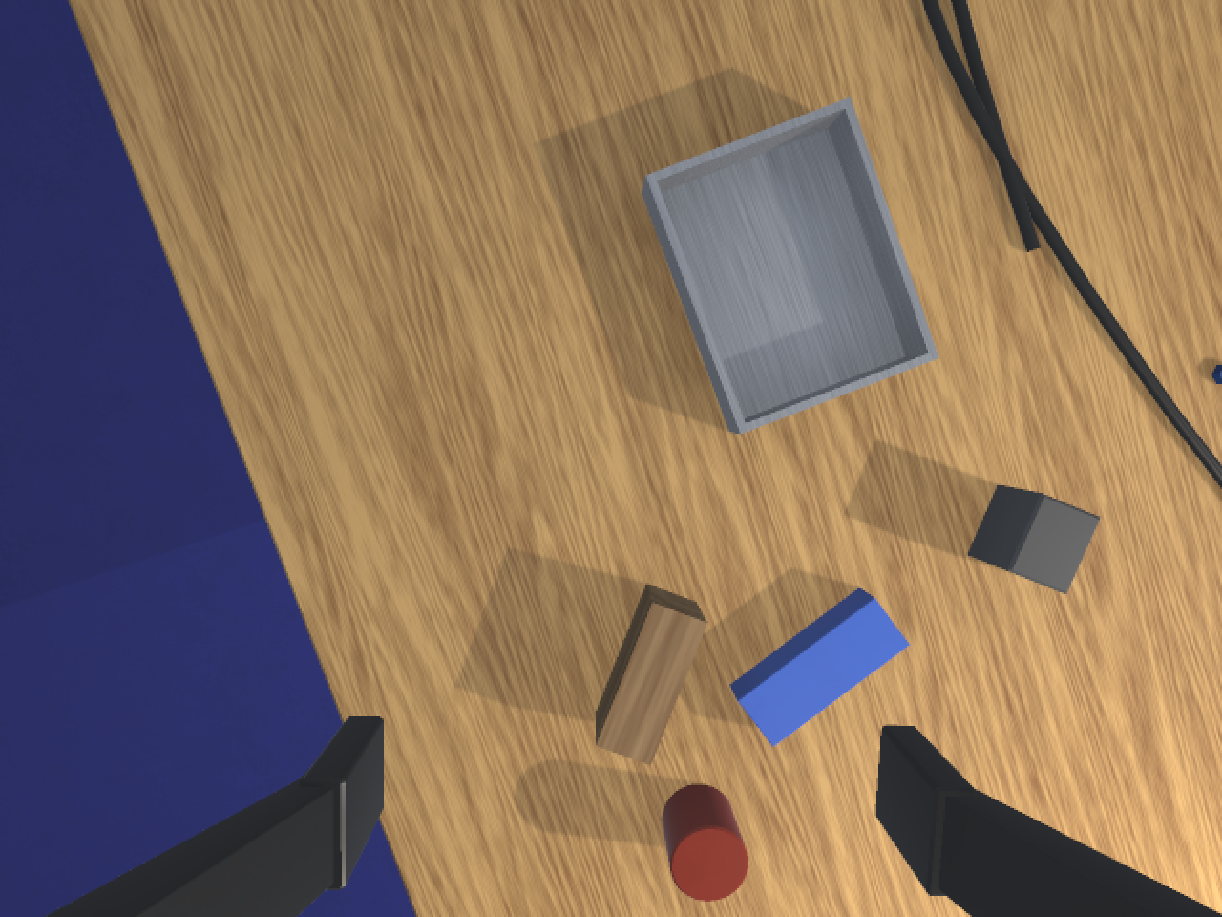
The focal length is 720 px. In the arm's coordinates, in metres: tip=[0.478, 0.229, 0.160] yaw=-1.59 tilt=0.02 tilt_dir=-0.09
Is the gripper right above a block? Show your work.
Block: pixel (648, 673)
Going straight down, the gripper lands at: (606, 541)
Offset right in the image ≈ 0.020 m
Offset up in the image ≈ -0.054 m
Image right, in the arm's axes = (cos(yaw), sin(yaw)) = (cos(-1.59), sin(-1.59)) = (-0.019, -1.000)
Image up, in the arm's axes = (-sin(yaw), cos(yaw)) = (1.000, -0.019)
Move = offset right × image right + offset up × image up = 0.020 × (-0.019, -1.000) + (-0.054) × (1.000, -0.019) = (-0.054, -0.019) m
Target = tip + move = (0.478, 0.229) + (-0.054, -0.019) = (0.424, 0.210) m
Distance to move = √((-0.054)² + (-0.019)²) = 0.057 m
Lined up (within 0.02 m)? 0.057 ≥ 0.02, so no
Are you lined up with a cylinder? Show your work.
Cylinder: pixel (703, 843)
Going straight down, the gripper lands at: (606, 541)
Offset right in the image ≈ 0.049 m
Offset up in the image ≈ -0.133 m
Image right, in the arm's axes = (cos(yaw), sin(yaw)) = (cos(-1.59), sin(-1.59)) = (-0.019, -1.000)
Image up, in the arm's axes = (-sin(yaw), cos(yaw)) = (1.000, -0.019)
Move = offset right × image right + offset up × image up = 0.049 × (-0.019, -1.000) + (-0.133) × (1.000, -0.019) = (-0.134, -0.046) m
Target = tip + move = (0.478, 0.229) + (-0.134, -0.046) = (0.344, 0.183) m
Distance to move = √((-0.134)² + (-0.046)²) = 0.142 m
Lined up (within 0.02 m)? 0.142 ≥ 0.02, so no
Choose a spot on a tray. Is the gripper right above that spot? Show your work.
Tray: pixel (789, 266)
Going straight down, the gripper lands at: (606, 541)
Offset right in the image ≈ 0.084 m
Offset up in the image ≈ 0.139 m
Image right, in the arm's axes = (cos(yaw), sin(yaw)) = (cos(-1.59), sin(-1.59)) = (-0.019, -1.000)
Image up, in the arm's axes = (-sin(yaw), cos(yaw)) = (1.000, -0.019)
Move = offset right × image right + offset up × image up = 0.084 × (-0.019, -1.000) + 0.139 × (1.000, -0.019) = (0.137, -0.087) m
Target = tip + move = (0.478, 0.229) + (0.137, -0.087) = (0.615, 0.142) m
Distance to move = √(0.137² + (-0.087)²) = 0.162 m
Lined up (within 0.02 m)? 0.162 ≥ 0.02, so no
